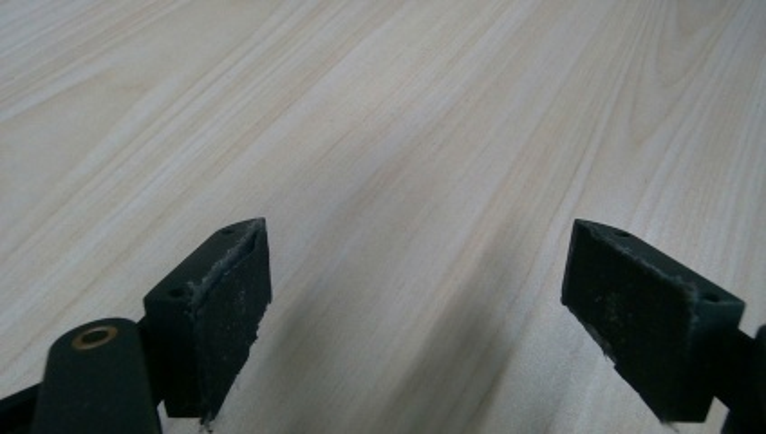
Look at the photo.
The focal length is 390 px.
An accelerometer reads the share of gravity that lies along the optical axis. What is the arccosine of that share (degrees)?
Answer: ~27°
